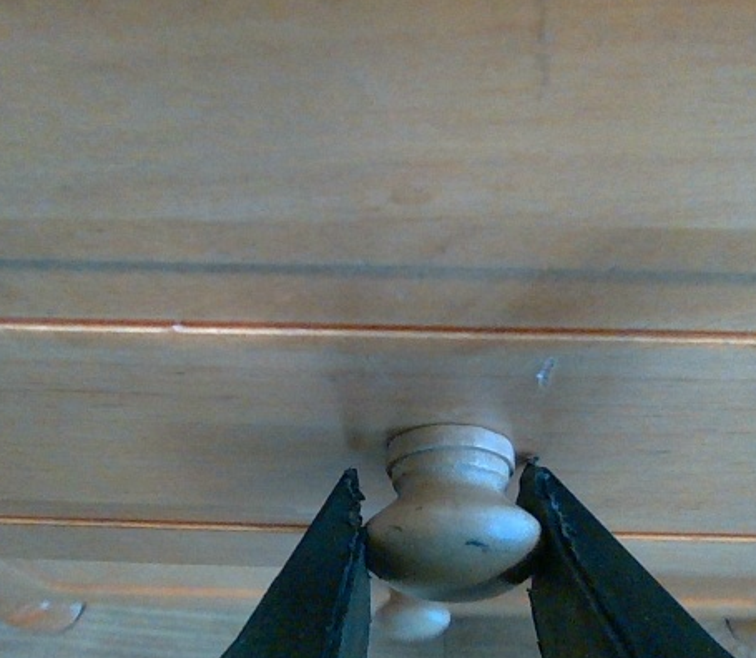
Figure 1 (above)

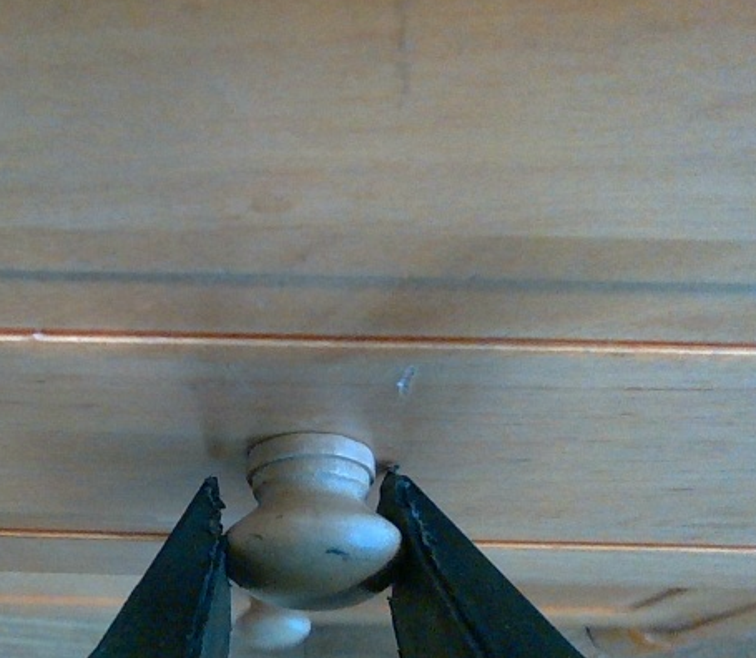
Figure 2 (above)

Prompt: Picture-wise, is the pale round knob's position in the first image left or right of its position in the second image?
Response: Right

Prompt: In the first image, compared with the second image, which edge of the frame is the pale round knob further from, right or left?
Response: Left

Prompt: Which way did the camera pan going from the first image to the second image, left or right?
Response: Right

